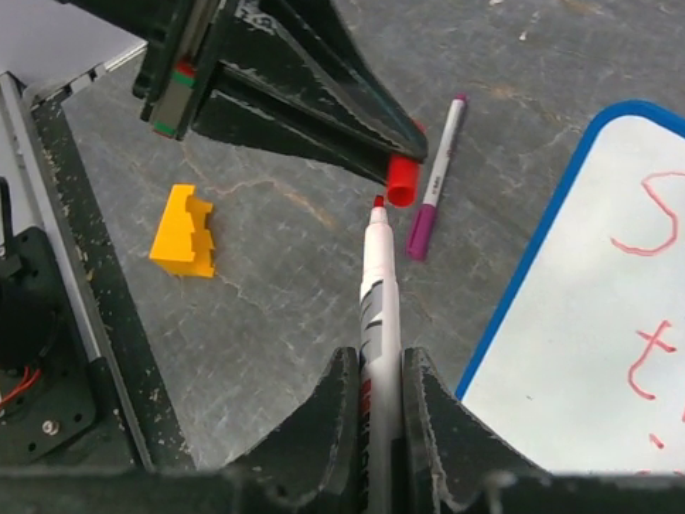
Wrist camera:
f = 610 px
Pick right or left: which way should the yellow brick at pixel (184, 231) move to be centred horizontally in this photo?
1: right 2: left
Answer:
1
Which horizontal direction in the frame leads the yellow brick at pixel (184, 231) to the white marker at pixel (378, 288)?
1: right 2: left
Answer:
1
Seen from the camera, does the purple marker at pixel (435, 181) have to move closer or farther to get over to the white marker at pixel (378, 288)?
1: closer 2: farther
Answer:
1
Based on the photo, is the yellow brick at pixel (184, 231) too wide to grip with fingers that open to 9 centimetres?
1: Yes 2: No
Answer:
2
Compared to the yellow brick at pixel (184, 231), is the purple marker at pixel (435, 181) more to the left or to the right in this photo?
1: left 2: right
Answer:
2
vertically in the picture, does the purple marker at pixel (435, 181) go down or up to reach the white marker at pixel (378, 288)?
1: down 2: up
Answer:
1
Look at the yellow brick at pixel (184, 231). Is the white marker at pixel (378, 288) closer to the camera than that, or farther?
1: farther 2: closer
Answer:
2
